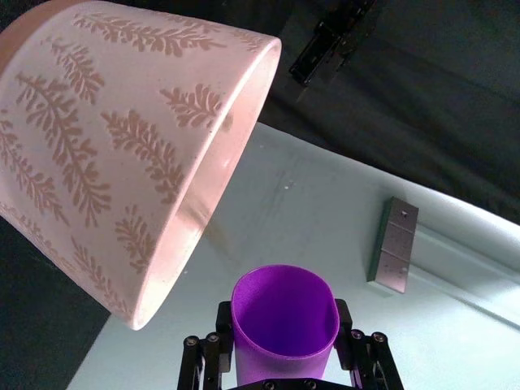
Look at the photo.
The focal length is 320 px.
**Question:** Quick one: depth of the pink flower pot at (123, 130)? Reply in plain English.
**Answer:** Roughly 8.3 centimeters.

